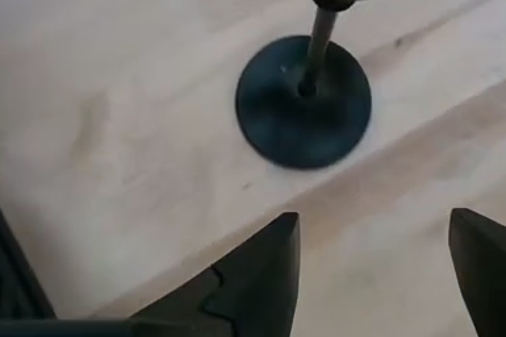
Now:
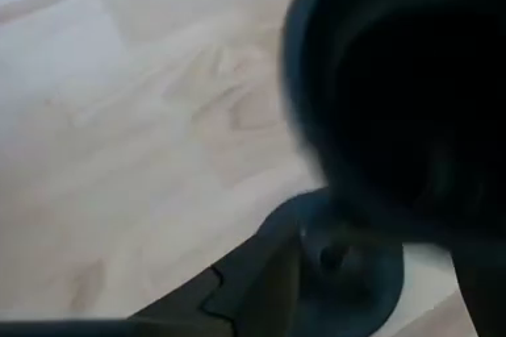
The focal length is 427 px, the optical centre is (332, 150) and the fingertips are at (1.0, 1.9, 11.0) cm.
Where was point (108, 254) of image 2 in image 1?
[110, 84]
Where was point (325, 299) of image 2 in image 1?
[299, 119]
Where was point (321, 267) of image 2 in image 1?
[298, 96]
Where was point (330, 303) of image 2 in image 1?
[303, 123]
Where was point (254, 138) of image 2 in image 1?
out of view
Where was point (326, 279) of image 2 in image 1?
[302, 101]
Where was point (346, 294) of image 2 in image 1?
[319, 116]
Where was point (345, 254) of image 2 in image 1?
[317, 81]
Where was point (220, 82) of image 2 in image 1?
out of view
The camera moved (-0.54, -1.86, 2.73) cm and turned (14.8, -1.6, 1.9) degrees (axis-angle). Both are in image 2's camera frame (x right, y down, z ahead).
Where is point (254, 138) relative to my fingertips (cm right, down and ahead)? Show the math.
In image 1: out of view, so can't triangulate
Estimated depth ≈ 21.3 cm
Right of the camera = (x - centre x) * depth / focal length = (254 - 332) * 21.3 / 427 = -3.9 cm
Down from the camera = (y - centre y) * depth / focal length = (138 - 150) * 21.3 / 427 = -0.6 cm
From the fingertips = (right, down, depth) - fingertips = (-3.9, -0.6, 21.3) - (1.0, 1.9, 11.0) = (-4.9, -2.5, 10.3) cm
Between the fingers? no
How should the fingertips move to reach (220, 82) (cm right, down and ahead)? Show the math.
In image 1: out of view, so can't triangulate
Estimated depth ≈ 22.3 cm
Right of the camera = (x - centre x) * depth / focal length = (220 - 332) * 22.3 / 427 = -5.8 cm
Down from the camera = (y - centre y) * depth / focal length = (82 - 150) * 22.3 / 427 = -3.6 cm
From the fingertips = (right, down, depth) - fingertips = (-5.8, -3.6, 22.3) - (1.0, 1.9, 11.0) = (-6.8, -5.5, 11.3) cm
Between the fingers? no
